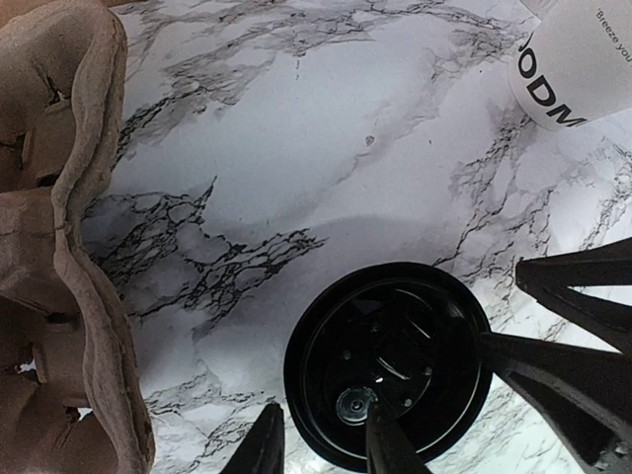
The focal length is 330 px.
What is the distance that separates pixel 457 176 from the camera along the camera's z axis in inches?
6.48

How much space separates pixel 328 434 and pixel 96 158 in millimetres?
131

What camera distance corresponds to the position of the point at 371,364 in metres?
0.128

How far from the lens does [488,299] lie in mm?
161

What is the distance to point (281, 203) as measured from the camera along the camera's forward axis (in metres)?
0.150

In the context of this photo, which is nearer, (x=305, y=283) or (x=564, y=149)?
(x=305, y=283)

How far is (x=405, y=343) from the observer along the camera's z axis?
0.132 m

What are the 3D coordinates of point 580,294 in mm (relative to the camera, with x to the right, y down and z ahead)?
(106, 21, 108)

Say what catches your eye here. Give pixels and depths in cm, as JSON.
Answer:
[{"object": "pulp carrier", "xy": [59, 247], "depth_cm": 8.5}, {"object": "paper cup", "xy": [573, 64], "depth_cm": 12.2}, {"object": "black lid", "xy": [390, 360], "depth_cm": 12.9}]

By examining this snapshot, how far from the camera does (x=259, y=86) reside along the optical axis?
15.4 cm

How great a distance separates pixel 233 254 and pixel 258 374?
0.056m

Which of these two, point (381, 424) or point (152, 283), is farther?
point (152, 283)

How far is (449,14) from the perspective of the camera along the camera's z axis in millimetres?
177

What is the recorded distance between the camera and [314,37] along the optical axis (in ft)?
0.527

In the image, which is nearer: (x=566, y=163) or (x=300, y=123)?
(x=300, y=123)

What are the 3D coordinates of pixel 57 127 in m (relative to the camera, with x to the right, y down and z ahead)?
(-0.132, -0.058, 0.124)

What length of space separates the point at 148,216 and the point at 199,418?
0.098 metres

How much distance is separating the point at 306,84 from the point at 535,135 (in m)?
0.147
